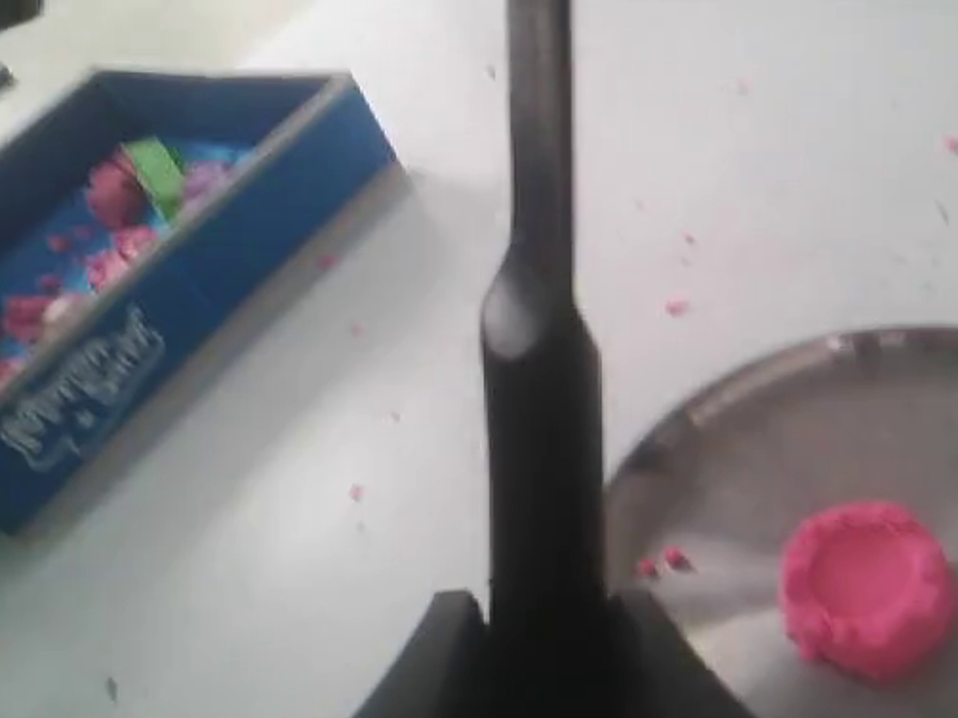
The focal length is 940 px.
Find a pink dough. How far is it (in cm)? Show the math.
Location: (865, 589)
Edges: (870, 503), (870, 678)
Size in pixels = 678 - 503 = 175 px
Physical size ~ 7.2 cm
Distance from the camera = focal length * physical size / size in pixels = 940 * 7.2 / 175 = 38.7 cm
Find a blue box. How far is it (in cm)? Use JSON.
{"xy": [6, 456], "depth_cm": 62.1}
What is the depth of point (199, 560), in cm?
56.1
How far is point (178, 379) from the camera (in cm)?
70.1
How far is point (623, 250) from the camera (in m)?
0.620
